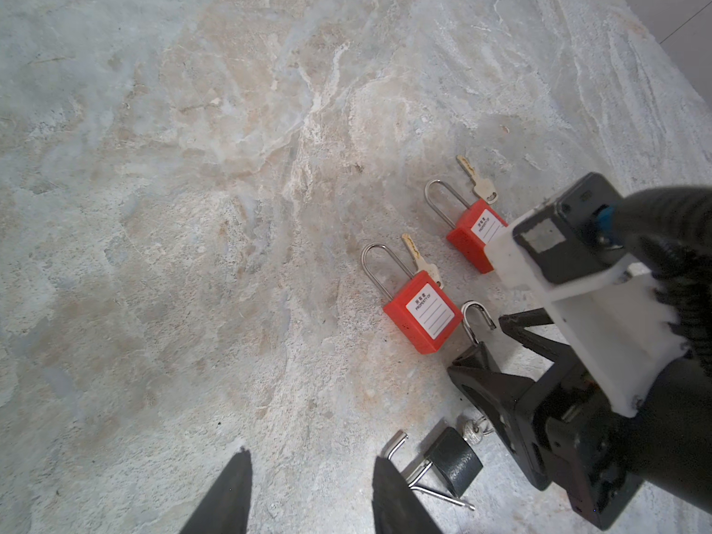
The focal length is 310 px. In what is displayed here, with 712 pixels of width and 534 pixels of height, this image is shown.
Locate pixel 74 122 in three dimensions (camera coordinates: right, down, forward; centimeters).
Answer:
(-20.6, -9.9, 20.6)

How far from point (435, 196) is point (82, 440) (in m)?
0.31

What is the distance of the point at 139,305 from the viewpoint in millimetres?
186

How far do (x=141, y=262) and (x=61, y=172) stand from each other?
0.08 metres

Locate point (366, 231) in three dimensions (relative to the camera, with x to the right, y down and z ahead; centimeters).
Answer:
(0.6, -2.6, 26.5)

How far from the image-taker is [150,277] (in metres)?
0.19

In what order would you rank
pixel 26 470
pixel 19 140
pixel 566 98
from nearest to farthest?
pixel 26 470 < pixel 19 140 < pixel 566 98

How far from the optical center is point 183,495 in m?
0.16

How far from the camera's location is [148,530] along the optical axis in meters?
0.15

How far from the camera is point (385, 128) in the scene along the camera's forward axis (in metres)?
0.31

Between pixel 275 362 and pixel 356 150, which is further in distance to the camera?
pixel 356 150

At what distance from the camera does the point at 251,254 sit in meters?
0.22

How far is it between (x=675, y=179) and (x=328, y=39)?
427 mm

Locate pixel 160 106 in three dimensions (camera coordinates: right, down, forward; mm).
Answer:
(-155, -119, 234)

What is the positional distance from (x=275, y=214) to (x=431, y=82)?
220 mm

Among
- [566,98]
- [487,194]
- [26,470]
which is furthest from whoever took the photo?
[566,98]

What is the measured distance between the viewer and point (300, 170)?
26.0 centimetres

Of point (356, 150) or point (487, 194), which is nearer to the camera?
point (356, 150)

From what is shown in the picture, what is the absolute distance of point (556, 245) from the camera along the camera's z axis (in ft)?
0.49

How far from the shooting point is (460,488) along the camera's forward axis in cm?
21.5

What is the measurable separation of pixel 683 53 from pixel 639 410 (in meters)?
0.65

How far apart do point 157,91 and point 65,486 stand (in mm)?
262

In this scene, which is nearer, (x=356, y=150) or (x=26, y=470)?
(x=26, y=470)
